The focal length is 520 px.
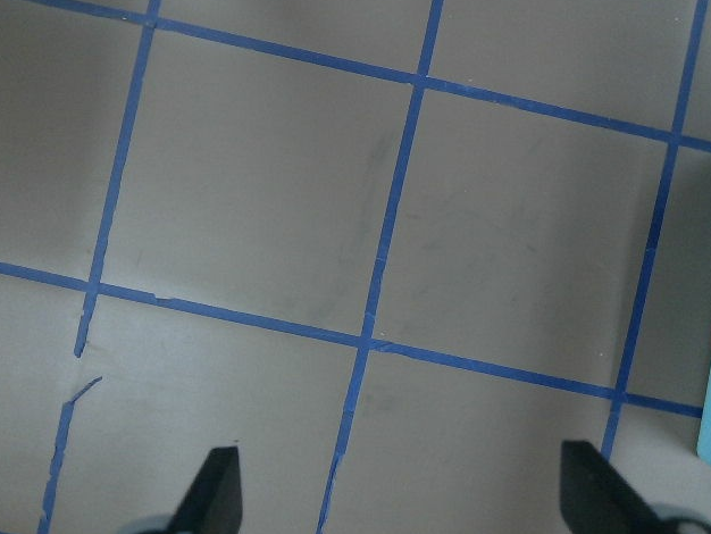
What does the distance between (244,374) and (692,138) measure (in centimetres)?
45.6

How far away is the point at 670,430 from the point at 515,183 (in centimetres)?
26.9

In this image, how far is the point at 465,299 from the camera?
18.56 inches

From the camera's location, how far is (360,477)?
0.477 metres

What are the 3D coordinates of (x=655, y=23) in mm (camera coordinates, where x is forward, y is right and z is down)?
(464, 270, -219)

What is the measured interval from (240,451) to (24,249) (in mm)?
262

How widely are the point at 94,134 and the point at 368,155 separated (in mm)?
241

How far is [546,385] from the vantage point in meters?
0.476

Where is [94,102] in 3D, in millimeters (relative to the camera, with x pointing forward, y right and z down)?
(461, -229, -144)

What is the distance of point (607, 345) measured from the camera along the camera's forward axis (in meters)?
0.474

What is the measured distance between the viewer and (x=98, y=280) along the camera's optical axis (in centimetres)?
46.7

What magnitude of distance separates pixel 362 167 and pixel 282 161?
0.072 meters

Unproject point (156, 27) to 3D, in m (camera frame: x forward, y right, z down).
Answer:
(0.459, -0.175, -0.210)

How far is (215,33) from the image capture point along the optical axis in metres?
0.460

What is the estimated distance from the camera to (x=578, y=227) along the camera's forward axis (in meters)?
0.470

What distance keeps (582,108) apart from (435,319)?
0.757 feet

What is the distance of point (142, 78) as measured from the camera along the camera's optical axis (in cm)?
46.1

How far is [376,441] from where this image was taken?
0.476 metres
